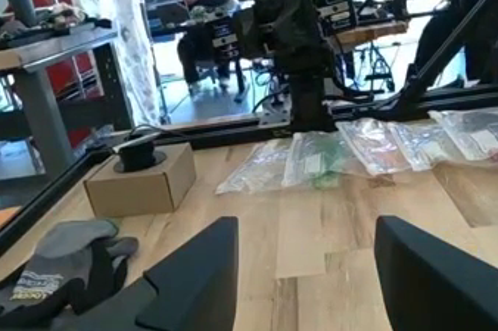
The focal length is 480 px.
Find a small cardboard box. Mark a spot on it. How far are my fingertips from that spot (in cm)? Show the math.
Where the fingertips would meet: at (312, 241), depth: about 11.0 cm
Small cardboard box: at (145, 191), depth: about 56.9 cm
Forward = object depth - fingertip depth = 56.9 - 11.0 = 45.9 cm
Right of the fingertips: about -15.7 cm
Down from the fingertips: about 2.1 cm
Distance = sqrt(forward^2 + right^2 + down^2) = sqrt(45.9^2 + (-15.7)^2 + 2.1^2) = 48.6 cm
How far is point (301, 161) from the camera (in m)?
0.60
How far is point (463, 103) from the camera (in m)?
0.72
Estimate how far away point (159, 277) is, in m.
0.07
